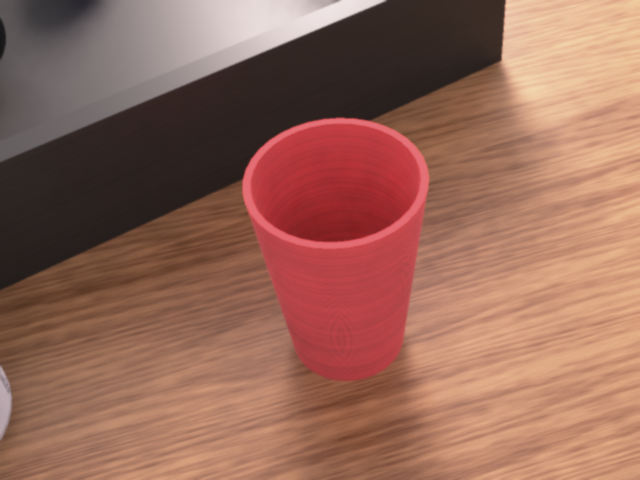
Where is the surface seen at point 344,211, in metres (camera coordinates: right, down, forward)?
(0.011, -0.013, 0.464)

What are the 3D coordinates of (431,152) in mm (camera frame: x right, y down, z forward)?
(61, -48, 565)

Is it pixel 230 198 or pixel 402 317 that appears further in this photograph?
pixel 230 198

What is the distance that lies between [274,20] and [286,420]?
29.4 centimetres

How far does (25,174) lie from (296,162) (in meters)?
0.13

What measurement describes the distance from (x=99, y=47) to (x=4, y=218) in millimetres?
190

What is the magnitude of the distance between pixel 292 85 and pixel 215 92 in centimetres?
4.5

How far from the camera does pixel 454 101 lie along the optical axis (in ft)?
1.94

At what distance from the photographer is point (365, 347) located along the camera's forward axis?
445 millimetres

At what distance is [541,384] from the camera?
45.8cm

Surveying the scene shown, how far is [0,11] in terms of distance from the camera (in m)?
0.68

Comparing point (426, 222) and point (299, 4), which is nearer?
point (426, 222)

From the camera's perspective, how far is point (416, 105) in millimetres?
592

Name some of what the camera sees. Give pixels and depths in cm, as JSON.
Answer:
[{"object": "cup", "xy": [332, 204], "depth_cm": 46.1}]

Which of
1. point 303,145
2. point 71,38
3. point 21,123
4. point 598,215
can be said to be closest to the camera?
point 303,145

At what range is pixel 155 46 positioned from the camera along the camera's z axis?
643mm

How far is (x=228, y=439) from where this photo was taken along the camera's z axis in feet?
1.48

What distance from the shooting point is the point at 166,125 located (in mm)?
509
